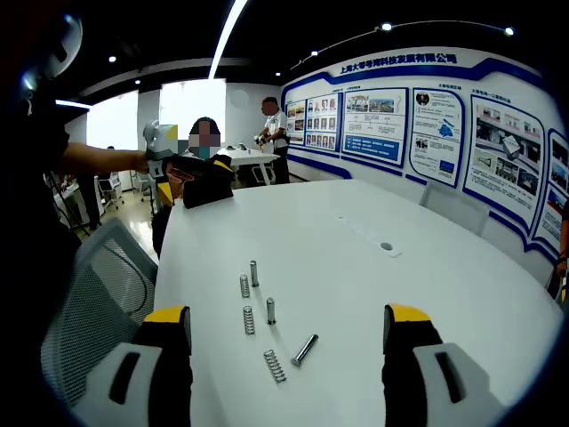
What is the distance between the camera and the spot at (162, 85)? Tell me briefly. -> 9.6 ft.
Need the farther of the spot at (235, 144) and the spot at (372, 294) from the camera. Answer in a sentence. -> The more distant is the spot at (235, 144).
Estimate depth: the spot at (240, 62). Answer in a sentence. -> The camera is 9.9 ft from the spot at (240, 62).
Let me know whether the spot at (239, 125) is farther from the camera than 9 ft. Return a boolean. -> True
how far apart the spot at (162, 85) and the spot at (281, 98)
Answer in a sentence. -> The distance is about 10.7 ft.
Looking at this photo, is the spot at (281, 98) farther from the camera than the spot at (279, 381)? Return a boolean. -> True
